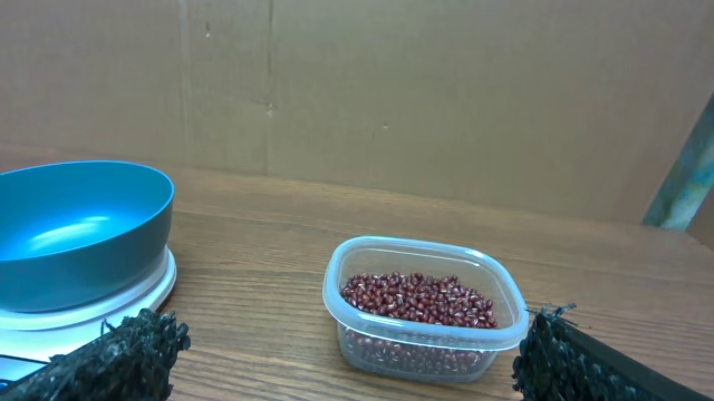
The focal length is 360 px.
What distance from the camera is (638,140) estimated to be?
0.560 metres

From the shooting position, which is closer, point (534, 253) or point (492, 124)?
point (534, 253)

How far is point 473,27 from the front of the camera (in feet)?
1.692

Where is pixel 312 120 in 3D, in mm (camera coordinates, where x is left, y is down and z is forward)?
(67, -128, 593)

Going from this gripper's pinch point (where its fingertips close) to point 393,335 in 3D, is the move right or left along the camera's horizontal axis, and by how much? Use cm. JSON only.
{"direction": "right", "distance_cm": 2.7}

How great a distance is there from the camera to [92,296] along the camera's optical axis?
0.892ft

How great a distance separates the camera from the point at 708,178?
0.574m

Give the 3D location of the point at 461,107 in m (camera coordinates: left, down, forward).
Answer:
(-0.168, -0.143, 0.564)

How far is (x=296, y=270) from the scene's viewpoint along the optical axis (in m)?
0.407

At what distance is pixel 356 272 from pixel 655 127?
535 mm

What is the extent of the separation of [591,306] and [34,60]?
888 mm

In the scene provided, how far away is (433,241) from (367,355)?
0.819ft

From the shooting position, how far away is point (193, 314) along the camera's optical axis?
0.331m

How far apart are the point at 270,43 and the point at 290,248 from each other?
1.050 feet

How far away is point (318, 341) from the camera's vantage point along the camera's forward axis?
320 millimetres

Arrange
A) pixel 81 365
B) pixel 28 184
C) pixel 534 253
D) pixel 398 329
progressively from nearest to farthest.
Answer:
pixel 81 365, pixel 398 329, pixel 28 184, pixel 534 253

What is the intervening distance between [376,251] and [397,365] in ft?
0.341

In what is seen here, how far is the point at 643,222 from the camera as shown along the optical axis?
61.7 cm

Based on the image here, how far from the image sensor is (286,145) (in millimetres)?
615

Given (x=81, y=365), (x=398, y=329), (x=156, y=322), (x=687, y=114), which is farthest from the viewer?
(x=687, y=114)

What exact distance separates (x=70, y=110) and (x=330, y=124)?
45.6 cm

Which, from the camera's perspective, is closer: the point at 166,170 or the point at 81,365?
the point at 81,365

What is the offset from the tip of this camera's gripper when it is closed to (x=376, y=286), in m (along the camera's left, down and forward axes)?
(-0.021, 0.045, 0.232)

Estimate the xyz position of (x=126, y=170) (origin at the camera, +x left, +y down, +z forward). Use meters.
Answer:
(0.230, -0.028, 0.364)

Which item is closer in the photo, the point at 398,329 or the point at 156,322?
the point at 156,322

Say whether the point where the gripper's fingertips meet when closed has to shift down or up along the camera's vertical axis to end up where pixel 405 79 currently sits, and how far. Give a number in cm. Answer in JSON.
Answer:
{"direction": "up", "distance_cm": 21.8}

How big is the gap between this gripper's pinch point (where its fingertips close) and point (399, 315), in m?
0.207
